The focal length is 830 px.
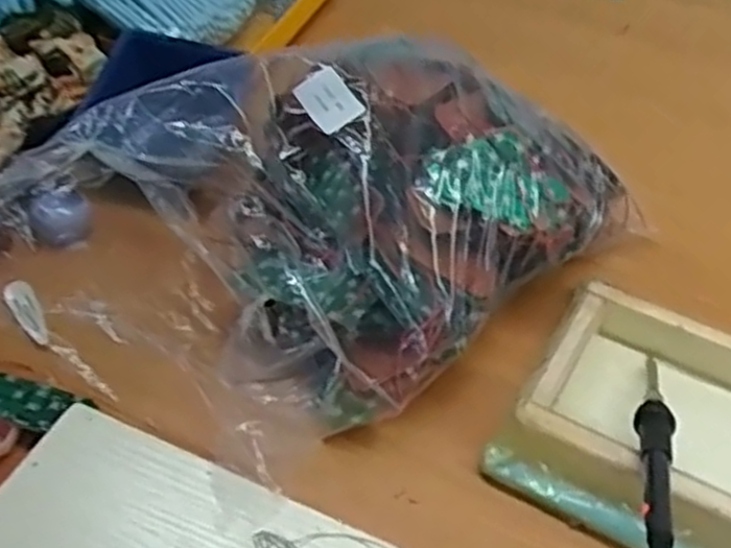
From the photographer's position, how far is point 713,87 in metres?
0.839

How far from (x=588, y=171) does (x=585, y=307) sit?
0.110m

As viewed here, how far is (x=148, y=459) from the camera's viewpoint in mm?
454

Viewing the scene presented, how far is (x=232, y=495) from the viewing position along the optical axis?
443 mm

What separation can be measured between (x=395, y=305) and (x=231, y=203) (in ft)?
0.405

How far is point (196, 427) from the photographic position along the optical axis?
1.683 feet

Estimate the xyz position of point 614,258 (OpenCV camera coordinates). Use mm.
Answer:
(187, -12, 628)

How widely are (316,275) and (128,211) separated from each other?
19.7 centimetres

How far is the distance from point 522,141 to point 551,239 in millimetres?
71

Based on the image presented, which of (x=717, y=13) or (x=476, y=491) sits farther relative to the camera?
(x=717, y=13)

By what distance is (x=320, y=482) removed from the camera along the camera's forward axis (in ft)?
1.645

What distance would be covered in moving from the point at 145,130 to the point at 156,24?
0.293 metres

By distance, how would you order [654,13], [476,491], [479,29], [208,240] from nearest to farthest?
[476,491] → [208,240] → [654,13] → [479,29]

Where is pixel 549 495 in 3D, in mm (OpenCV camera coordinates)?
(110, 133, 498)

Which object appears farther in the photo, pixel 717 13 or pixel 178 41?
pixel 717 13

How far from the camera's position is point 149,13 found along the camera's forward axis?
0.750 meters

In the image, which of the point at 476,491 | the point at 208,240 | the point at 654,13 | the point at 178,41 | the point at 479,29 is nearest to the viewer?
the point at 476,491

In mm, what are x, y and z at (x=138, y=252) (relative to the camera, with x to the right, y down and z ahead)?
(-176, -17, 642)

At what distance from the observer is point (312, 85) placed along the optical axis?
0.521 meters

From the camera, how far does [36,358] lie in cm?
56.2

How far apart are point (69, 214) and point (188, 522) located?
296mm

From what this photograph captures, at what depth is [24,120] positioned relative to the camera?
0.651 m

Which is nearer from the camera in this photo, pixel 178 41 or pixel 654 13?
pixel 178 41
